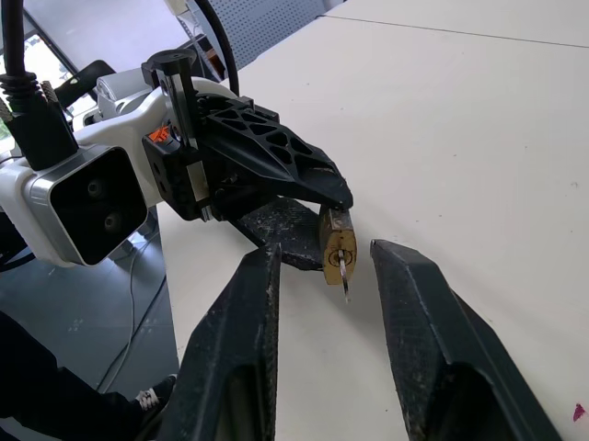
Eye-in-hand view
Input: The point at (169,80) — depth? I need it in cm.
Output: 13.3 cm
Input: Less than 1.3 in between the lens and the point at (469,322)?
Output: No
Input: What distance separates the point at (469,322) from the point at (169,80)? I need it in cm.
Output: 12.4 cm
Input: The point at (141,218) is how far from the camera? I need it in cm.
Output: 15.8 cm
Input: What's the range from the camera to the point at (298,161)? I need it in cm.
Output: 12.2 cm
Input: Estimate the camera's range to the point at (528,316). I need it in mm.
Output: 158 mm
